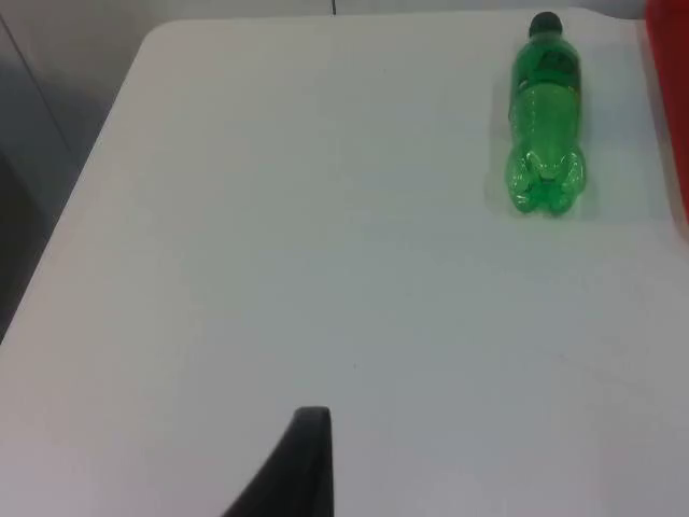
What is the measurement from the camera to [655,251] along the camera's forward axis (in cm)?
49.6

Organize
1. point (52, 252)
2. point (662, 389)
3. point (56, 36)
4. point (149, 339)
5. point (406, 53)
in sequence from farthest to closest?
point (56, 36)
point (406, 53)
point (52, 252)
point (149, 339)
point (662, 389)

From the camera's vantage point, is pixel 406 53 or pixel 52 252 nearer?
pixel 52 252

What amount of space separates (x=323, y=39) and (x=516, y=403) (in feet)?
1.510

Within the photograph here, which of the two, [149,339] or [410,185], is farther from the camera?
[410,185]

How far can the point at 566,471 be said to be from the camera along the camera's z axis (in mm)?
396

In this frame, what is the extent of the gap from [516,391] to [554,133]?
0.677 ft

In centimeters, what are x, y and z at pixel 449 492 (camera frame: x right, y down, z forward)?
(6.0, 13.2, 39.3)

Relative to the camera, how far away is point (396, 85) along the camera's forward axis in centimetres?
65.1

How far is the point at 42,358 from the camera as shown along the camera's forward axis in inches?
18.75

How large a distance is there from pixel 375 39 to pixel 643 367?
0.442 metres

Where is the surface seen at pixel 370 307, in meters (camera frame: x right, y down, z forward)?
(0.016, 0.027, 0.482)

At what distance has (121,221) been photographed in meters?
0.558

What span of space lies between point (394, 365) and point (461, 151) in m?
0.226

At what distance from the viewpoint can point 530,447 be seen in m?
0.407

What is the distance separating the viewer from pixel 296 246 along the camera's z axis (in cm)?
52.6

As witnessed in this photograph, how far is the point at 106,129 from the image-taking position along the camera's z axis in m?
0.640

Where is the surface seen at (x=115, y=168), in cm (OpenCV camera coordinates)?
(-21.1, -9.2, 60.3)

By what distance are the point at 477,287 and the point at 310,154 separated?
0.206 m

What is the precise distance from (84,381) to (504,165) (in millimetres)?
373

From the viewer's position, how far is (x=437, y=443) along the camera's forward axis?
413mm

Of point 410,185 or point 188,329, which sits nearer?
point 188,329

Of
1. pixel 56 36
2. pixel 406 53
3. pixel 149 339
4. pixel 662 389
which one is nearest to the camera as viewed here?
pixel 662 389
